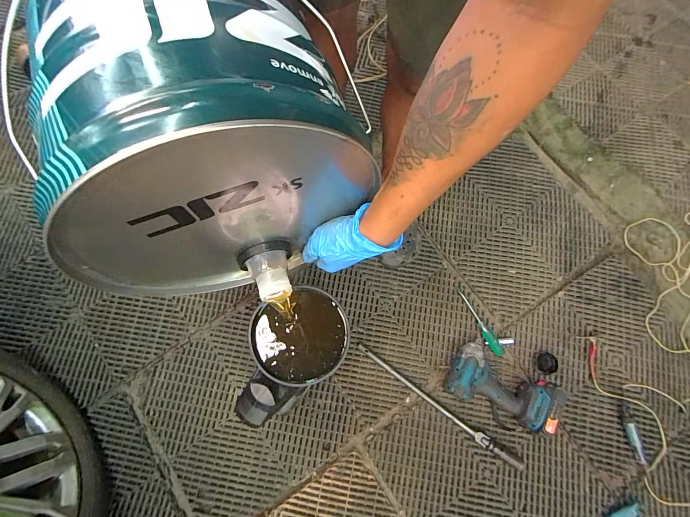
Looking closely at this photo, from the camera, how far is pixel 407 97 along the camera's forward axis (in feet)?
1.712

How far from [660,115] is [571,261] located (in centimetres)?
59.0

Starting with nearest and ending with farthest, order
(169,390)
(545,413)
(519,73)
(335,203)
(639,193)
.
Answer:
(519,73), (335,203), (545,413), (169,390), (639,193)

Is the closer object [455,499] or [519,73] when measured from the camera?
[519,73]

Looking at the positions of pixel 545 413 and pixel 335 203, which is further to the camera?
pixel 545 413

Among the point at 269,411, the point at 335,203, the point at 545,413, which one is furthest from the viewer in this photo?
the point at 545,413

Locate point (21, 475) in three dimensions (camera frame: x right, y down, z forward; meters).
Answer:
(-0.557, 0.374, 0.562)

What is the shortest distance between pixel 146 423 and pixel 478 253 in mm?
915

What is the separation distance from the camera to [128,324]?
0.805 m

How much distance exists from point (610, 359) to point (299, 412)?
762 mm

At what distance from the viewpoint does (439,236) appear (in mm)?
888

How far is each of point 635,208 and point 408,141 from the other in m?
1.011

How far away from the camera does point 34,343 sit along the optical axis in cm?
79.0

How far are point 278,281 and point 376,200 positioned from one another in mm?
155

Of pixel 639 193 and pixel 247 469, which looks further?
pixel 639 193

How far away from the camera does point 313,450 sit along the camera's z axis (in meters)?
0.742

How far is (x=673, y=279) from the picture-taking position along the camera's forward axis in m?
0.866

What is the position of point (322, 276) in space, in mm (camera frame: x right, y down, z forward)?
(-60, 47, 848)

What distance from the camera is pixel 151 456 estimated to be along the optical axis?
735 mm

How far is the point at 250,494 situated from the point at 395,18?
91.9 cm

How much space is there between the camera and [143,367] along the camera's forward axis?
785 millimetres

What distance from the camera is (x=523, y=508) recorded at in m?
0.704

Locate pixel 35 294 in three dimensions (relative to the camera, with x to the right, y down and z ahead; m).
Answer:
(-0.773, 0.090, 0.815)
